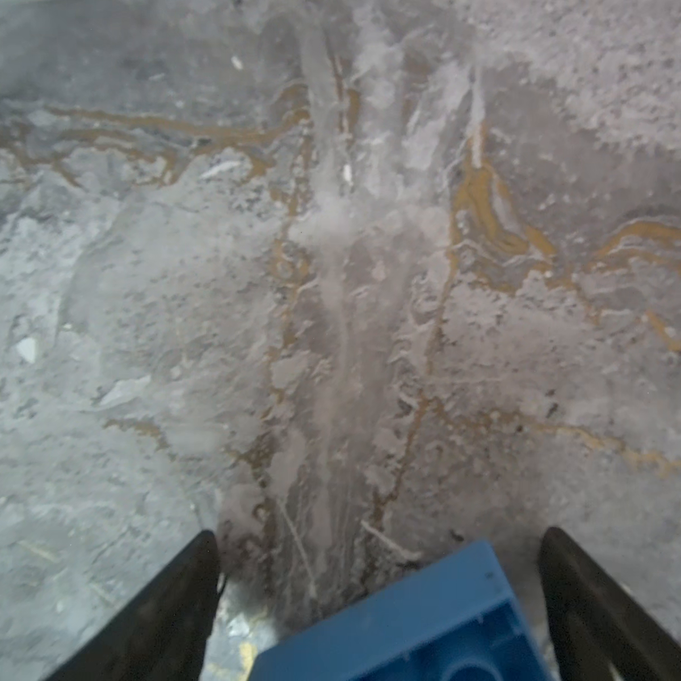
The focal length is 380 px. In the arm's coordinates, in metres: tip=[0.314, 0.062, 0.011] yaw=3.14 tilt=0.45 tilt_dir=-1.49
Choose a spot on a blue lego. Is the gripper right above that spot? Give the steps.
Blue lego: at (442, 627)
Going straight down, the gripper lands at: (384, 541)
Offset right in the picture: about 0.013 m
Offset up in the picture: about -0.003 m
Picture right, in the arm's axes = (cos(yaw), sin(yaw)) = (cos(3.14), sin(3.14)) = (-1.000, 0.002)
Picture up, in the arm's axes = (-sin(yaw), cos(yaw)) = (-0.002, -1.000)
Move = offset right * picture right + offset up * picture up = 0.013 * (-1.000, 0.002) + (-0.003) * (-0.002, -1.000) = (-0.013, 0.003) m
New position = tip + move = (0.314, 0.062) + (-0.013, 0.003) = (0.301, 0.065) m
Distance to move = sqrt((-0.013)^2 + 0.003^2) = 0.013 m
Lined up (within 0.02 m)? 0.013 < 0.02, so yes
